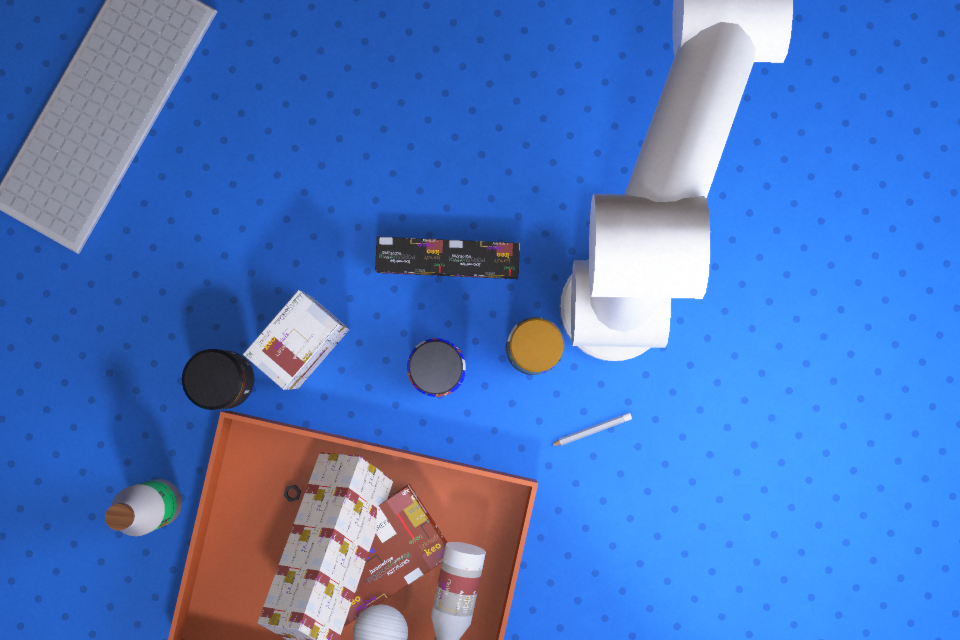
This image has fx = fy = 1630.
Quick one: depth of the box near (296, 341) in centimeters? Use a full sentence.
From where the picture was taken, the box near (296, 341) is about 192 cm away.

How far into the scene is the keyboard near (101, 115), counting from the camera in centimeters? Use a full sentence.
The distance from the camera to the keyboard near (101, 115) is 207 cm.

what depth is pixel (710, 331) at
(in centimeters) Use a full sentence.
The range from the camera to pixel (710, 331) is 208 cm.

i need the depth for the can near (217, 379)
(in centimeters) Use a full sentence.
In this image, the depth of the can near (217, 379) is roughly 197 cm.

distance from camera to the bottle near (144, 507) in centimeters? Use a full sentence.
The distance between the lens and the bottle near (144, 507) is 190 cm.

